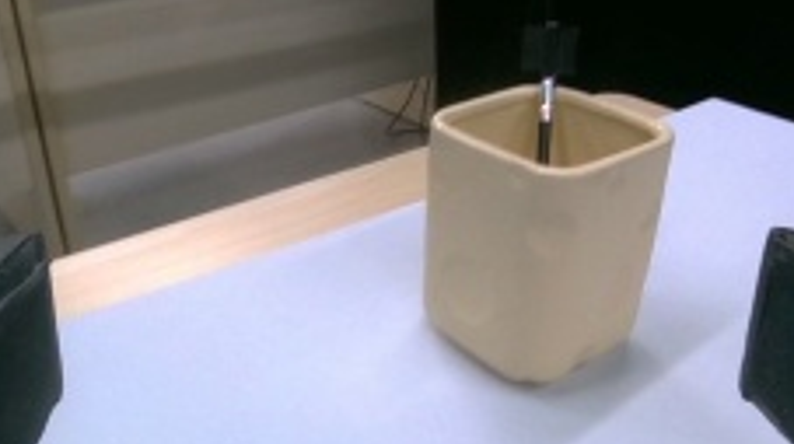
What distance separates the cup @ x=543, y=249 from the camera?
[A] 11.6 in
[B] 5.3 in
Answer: A
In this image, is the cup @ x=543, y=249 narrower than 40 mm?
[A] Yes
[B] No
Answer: B
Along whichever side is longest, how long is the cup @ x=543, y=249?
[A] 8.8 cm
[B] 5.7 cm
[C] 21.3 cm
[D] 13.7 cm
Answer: D
